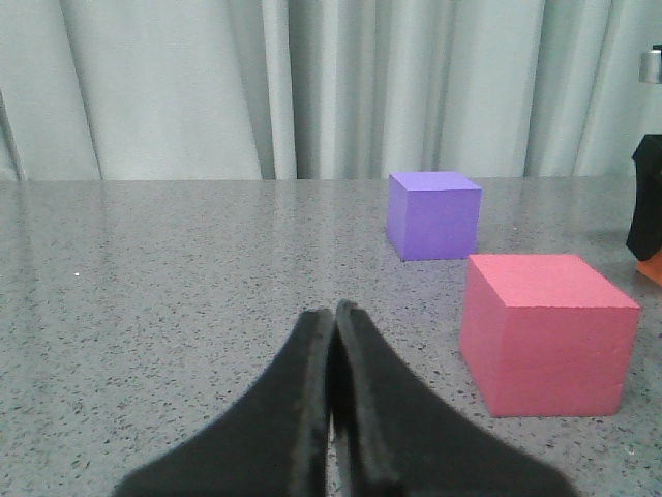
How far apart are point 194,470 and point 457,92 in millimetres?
669

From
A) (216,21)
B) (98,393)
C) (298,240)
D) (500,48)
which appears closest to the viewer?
(98,393)

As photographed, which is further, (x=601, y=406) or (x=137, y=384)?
(x=137, y=384)

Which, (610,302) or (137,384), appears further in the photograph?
(137,384)

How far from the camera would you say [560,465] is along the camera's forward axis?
0.701ft

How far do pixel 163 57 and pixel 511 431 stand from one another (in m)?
0.54

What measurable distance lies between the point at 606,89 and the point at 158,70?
55.9 centimetres

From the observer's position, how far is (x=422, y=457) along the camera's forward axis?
0.203ft

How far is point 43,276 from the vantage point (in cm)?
37.7

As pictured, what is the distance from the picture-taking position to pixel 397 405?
75mm

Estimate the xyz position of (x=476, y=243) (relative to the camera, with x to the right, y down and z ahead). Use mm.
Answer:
(118, 15, 415)

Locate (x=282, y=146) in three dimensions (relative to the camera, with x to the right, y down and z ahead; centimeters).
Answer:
(-6.2, -10.0, 64.4)

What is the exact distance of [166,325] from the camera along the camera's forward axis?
1.032 feet

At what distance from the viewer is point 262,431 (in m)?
0.07

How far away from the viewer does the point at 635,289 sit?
1.219ft

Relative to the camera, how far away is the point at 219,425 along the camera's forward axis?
7.0cm

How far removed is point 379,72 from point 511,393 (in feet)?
1.63

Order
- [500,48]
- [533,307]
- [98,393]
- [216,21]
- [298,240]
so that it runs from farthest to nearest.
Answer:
1. [500,48]
2. [216,21]
3. [298,240]
4. [98,393]
5. [533,307]

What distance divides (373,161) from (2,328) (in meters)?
0.49

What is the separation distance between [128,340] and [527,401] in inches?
8.60

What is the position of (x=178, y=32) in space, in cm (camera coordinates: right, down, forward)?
(-17.6, -22.0, 58.4)

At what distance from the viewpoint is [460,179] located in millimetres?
425

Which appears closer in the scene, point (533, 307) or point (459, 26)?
point (533, 307)
